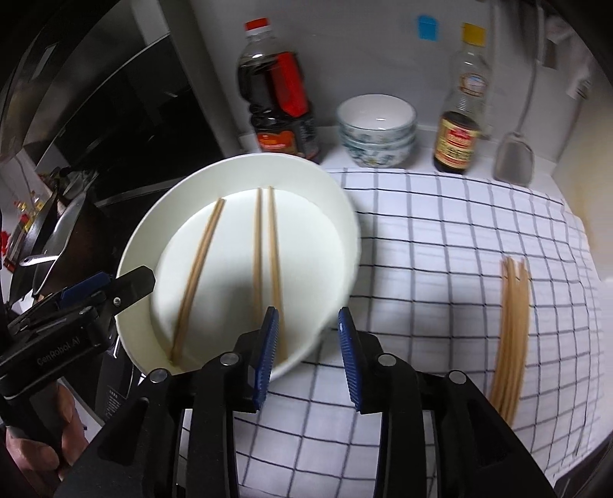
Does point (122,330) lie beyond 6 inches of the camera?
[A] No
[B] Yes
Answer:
B
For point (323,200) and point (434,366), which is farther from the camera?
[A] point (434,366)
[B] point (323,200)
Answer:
B
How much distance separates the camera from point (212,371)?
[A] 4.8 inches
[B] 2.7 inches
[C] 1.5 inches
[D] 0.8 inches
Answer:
B
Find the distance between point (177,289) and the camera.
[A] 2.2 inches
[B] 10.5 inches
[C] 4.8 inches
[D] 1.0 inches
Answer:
B
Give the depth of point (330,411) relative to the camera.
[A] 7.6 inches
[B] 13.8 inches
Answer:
A
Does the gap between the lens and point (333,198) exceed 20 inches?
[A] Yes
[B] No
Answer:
B
